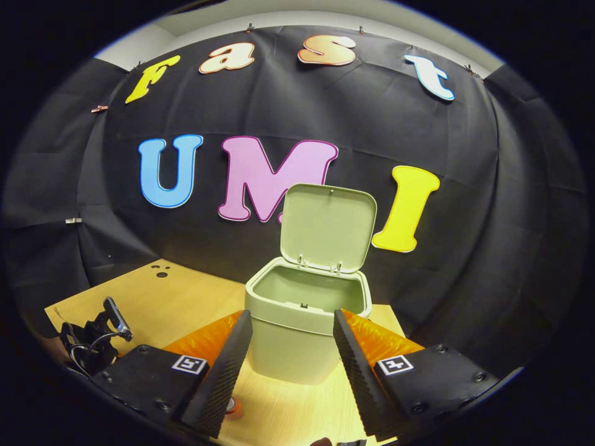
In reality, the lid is 19.3 centimetres wide.
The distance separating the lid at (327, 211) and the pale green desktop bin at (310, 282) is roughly 19.9 centimetres.
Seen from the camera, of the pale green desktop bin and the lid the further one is the pale green desktop bin.
